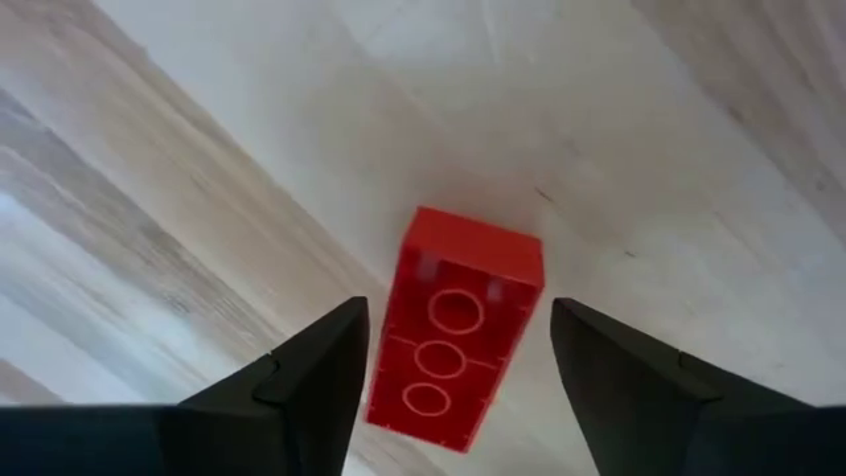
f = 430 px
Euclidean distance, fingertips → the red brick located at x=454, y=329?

1.6 cm

